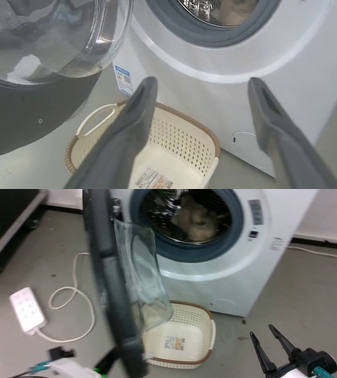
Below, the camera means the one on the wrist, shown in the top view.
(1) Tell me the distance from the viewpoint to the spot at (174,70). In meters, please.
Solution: 0.570
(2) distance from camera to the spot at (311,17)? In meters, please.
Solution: 0.311
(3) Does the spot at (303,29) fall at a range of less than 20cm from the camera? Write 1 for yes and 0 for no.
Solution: 0
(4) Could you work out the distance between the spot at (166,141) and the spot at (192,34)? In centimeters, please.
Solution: 30.3
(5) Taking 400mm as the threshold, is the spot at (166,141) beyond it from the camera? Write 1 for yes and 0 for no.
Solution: 1
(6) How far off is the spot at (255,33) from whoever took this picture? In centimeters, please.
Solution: 39.3
